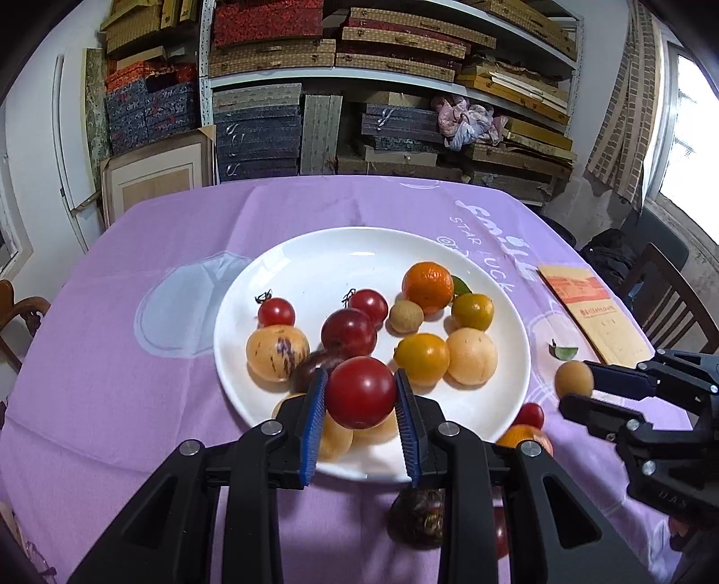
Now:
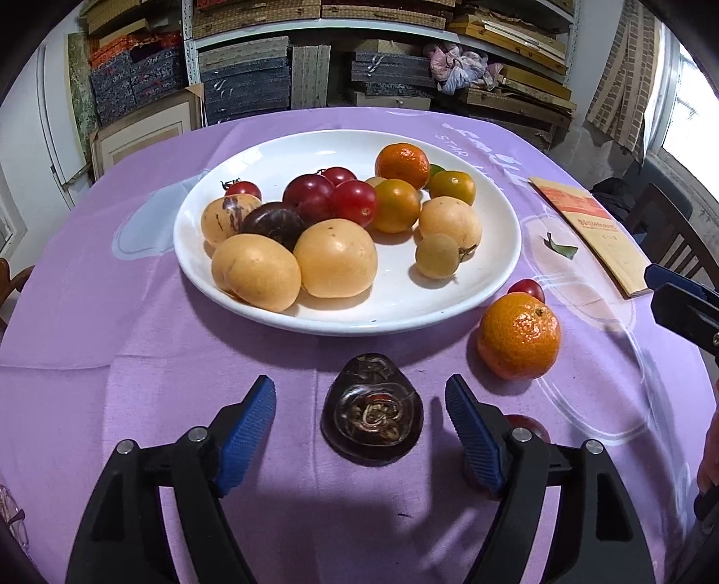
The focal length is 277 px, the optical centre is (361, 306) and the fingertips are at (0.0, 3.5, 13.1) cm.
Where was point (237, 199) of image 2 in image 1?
[290, 342]
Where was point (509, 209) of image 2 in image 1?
[521, 331]
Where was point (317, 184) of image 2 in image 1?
[356, 322]
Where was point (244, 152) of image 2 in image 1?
[270, 254]
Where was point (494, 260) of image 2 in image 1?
[508, 385]
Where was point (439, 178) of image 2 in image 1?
[462, 302]
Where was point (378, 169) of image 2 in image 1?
[406, 290]
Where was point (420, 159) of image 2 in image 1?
[445, 280]
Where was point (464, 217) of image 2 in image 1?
[484, 352]
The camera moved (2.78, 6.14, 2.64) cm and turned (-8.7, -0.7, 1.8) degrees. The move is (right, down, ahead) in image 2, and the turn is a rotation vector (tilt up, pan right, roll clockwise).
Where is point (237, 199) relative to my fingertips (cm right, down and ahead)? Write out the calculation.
In image 1: (290, 342)
Lens distortion: too large to triangulate
Estimated depth ≈ 14.7 cm
Right of the camera ≈ -7.5 cm
Down from the camera ≈ -6.5 cm
Offset = (right, down, depth) - fingertips = (-7.5, -6.5, 14.7) - (0.0, 3.5, 13.1) = (-7.5, -10.0, 1.6) cm
Between the fingers? no
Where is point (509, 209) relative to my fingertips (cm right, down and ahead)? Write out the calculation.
In image 1: (521, 331)
Lens distortion: too large to triangulate
Estimated depth ≈ 18.5 cm
Right of the camera ≈ 11.5 cm
Down from the camera ≈ -7.6 cm
Offset = (right, down, depth) - fingertips = (11.5, -7.6, 18.5) - (0.0, 3.5, 13.1) = (11.5, -11.1, 5.4) cm
Between the fingers? no
